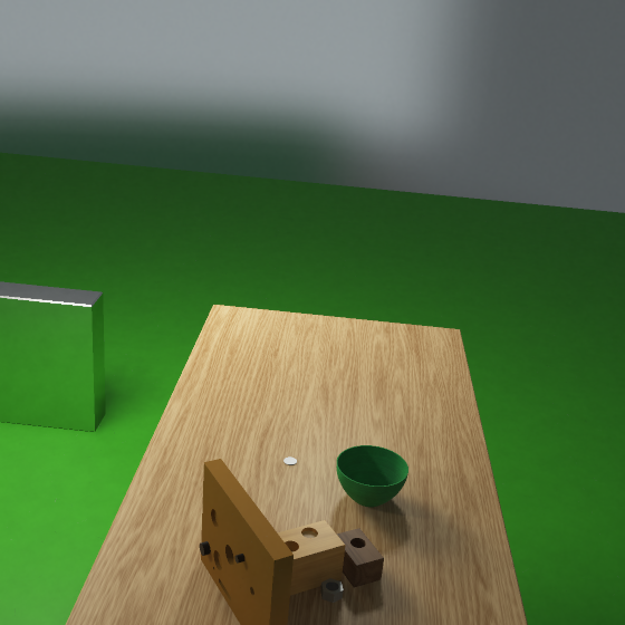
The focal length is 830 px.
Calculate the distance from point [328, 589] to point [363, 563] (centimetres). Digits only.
5.6
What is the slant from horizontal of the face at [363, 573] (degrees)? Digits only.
90
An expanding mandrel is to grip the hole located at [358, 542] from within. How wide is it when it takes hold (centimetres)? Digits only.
2.0
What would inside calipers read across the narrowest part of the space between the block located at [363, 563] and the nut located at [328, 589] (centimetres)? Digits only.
1.9
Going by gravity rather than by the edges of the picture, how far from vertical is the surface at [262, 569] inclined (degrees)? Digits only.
0
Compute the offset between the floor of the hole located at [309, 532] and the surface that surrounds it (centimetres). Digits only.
0.6
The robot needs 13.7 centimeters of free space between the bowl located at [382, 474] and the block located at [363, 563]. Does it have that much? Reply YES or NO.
NO
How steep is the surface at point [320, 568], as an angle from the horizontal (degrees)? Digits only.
90
